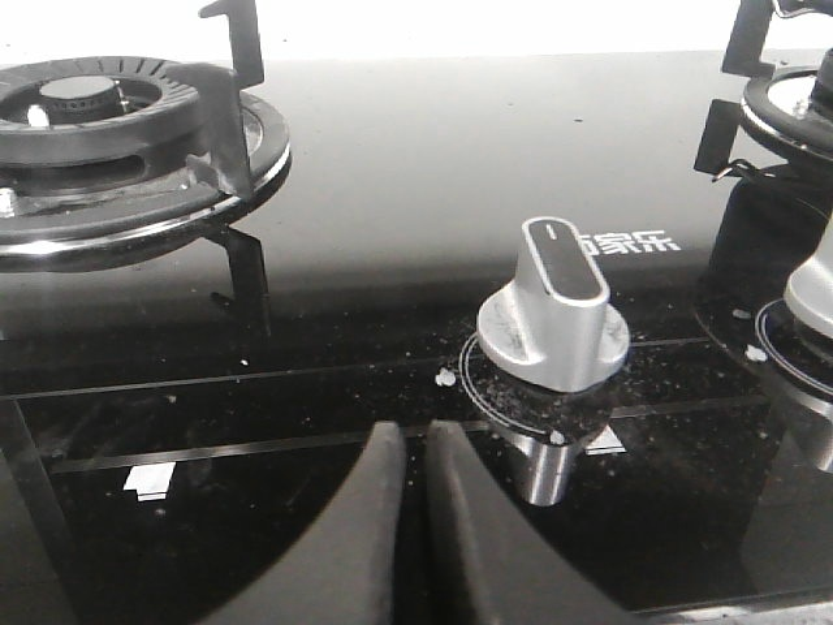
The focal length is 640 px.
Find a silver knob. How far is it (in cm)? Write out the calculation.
Position in the image: (551, 331)
Opposite edges: (528, 381), (591, 258)
Size in pixels = √((591 - 528)² + (381 - 258)²) = 138 px
True size ≈ 3.6 cm
Depth = focal length × true size / size in pixels = 640 × 3.6 / 138 = 16.7 cm
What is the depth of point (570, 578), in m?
0.061
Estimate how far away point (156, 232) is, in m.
0.246
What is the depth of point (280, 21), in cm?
52.5
